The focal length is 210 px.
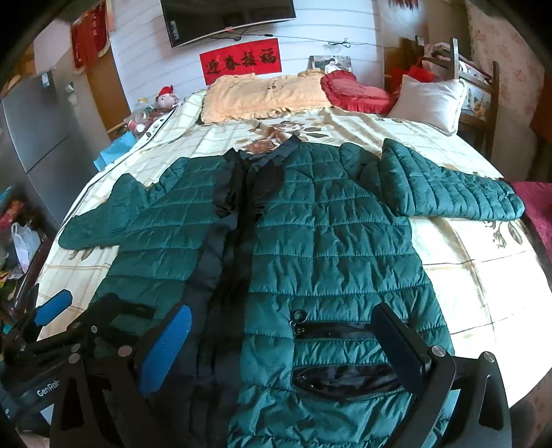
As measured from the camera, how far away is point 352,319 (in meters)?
0.179

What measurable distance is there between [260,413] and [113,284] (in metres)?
0.267

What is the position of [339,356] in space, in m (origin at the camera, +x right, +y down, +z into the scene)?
(0.053, 0.096, 0.160)

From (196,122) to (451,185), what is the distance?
3.781ft

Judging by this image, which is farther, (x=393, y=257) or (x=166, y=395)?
(x=393, y=257)

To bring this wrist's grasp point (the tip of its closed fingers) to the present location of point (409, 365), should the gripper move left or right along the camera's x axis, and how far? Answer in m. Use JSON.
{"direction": "right", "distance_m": 0.051}

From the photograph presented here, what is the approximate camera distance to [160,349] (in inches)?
2.82

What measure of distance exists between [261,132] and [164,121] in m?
0.729

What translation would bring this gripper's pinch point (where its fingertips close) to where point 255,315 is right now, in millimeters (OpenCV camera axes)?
(-23, 31, 63)

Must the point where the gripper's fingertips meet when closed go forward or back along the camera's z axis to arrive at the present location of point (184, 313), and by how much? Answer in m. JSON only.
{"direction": "back", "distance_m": 0.030}

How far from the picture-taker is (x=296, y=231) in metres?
0.261

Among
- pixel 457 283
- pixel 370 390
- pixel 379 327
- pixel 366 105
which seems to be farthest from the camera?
pixel 366 105

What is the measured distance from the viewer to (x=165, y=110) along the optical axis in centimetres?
97.7

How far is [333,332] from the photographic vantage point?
0.571 ft

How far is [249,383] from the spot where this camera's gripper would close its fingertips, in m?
0.089

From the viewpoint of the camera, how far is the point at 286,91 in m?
0.863

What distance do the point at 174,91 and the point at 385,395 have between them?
1668 mm

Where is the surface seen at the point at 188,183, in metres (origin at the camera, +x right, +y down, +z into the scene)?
(-0.174, -0.118, 0.375)

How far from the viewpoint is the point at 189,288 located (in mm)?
216

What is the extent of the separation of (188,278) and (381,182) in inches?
11.39

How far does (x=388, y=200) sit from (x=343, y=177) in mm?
90

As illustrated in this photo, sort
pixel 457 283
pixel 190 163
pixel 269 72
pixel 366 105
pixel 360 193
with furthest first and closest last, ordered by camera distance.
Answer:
pixel 269 72
pixel 366 105
pixel 190 163
pixel 360 193
pixel 457 283

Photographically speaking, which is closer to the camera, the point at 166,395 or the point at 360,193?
the point at 166,395

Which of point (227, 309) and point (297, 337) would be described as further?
point (227, 309)

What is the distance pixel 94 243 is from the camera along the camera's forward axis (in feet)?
1.106

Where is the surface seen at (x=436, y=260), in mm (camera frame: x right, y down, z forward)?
(213, 21, 228)

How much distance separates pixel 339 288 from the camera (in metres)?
0.201
